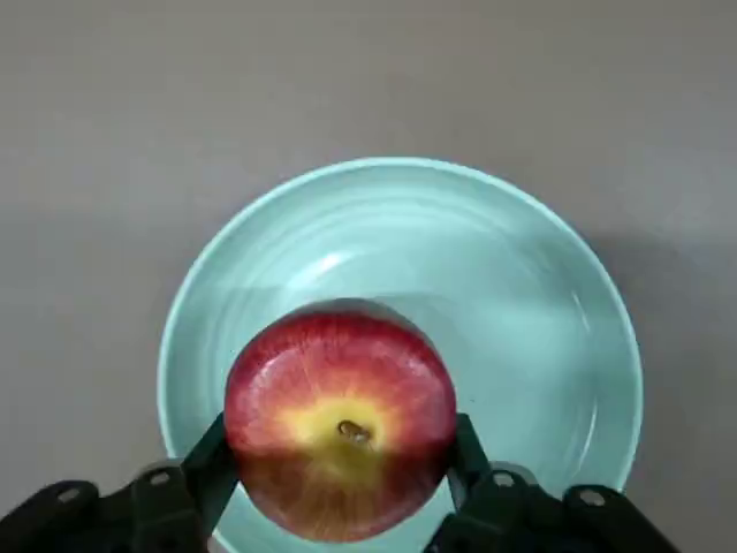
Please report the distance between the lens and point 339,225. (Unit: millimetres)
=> about 190 millimetres
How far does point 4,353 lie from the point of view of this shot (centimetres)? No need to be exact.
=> about 22 centimetres
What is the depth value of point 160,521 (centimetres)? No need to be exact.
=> about 8 centimetres
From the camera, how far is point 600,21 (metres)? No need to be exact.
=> about 0.19 metres
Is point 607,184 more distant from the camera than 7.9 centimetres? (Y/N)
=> Y
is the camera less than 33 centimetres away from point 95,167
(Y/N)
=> Y
